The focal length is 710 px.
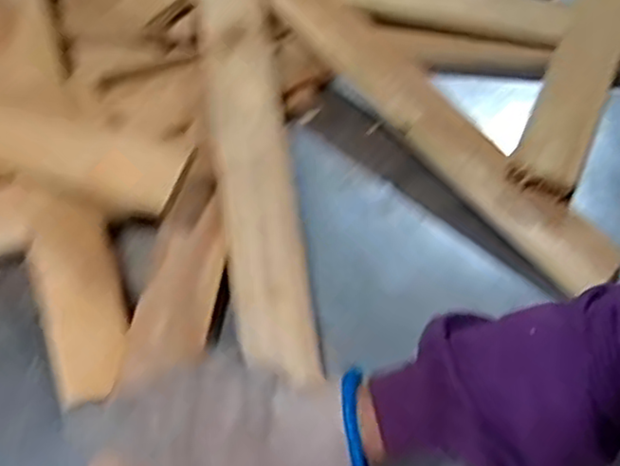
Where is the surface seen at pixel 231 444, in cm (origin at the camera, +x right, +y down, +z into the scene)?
(-4.3, 11.7, 40.5)

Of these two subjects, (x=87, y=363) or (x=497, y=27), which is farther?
(x=497, y=27)

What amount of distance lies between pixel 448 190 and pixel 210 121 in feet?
0.747

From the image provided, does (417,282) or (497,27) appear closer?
(417,282)

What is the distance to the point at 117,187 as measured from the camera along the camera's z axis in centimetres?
59.2

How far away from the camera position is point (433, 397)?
1.300 feet

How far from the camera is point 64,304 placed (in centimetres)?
58.3

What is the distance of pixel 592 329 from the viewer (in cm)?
38.5

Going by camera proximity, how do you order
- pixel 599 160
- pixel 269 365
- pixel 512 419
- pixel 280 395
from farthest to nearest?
pixel 599 160 → pixel 269 365 → pixel 280 395 → pixel 512 419

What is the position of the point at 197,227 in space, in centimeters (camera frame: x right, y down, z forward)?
(-9.4, -0.6, 60.7)

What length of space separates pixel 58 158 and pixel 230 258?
0.170m

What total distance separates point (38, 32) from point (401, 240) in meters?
0.391

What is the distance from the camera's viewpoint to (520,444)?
1.251 ft

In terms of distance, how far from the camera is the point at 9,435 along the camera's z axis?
1.894 feet

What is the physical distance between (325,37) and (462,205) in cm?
21.3

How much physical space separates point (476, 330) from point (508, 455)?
0.248ft

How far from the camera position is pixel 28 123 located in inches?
24.64

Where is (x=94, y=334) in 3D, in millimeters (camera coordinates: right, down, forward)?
(-172, 80, 584)

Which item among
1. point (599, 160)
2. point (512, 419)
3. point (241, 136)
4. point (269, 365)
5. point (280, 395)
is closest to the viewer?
point (512, 419)

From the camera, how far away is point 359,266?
26.09 inches

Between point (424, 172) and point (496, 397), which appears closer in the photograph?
point (496, 397)

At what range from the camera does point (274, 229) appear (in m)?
0.598

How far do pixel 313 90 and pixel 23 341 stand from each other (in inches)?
14.19
